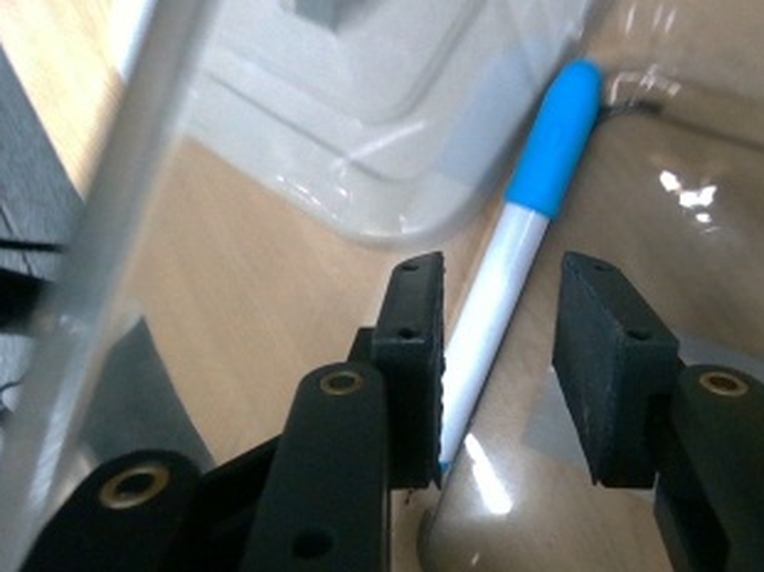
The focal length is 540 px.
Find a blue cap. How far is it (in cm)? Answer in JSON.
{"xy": [565, 119], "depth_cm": 15.9}
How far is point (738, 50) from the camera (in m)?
0.162
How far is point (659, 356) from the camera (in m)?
0.074
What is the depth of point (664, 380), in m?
0.074
